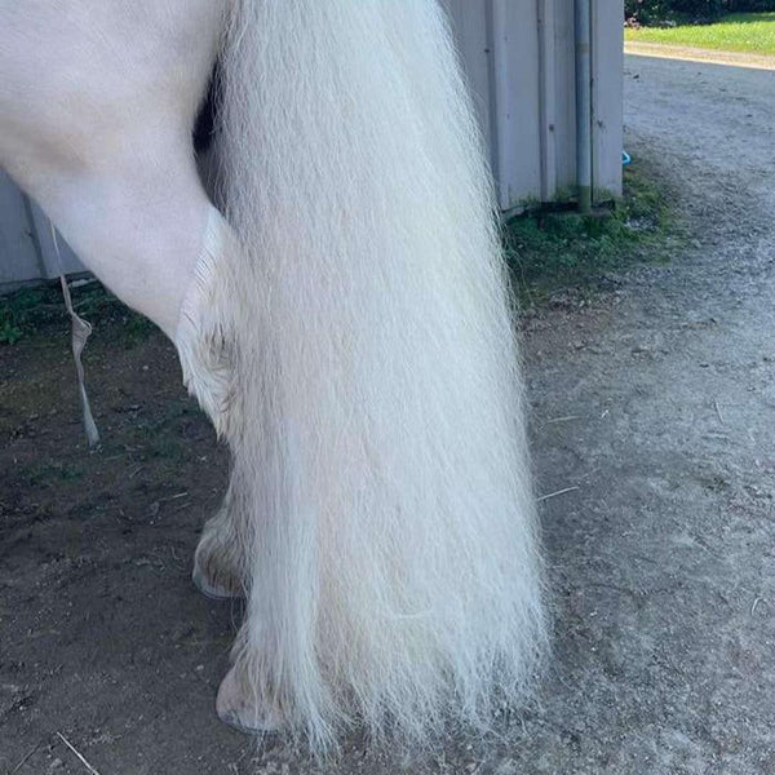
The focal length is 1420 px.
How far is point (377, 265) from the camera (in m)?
2.17
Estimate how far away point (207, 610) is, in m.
2.77
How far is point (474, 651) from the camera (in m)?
2.40
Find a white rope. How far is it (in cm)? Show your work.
Position in the image: (76, 350)
Edges: (53, 226), (94, 446)
Size in pixels = √((94 - 53)² + (446 - 226)²) = 224 px
Physical size ≈ 38.0 cm
Depth = focal length · physical size / size in pixels = 1420 · 38.0 / 224 = 240.9 cm
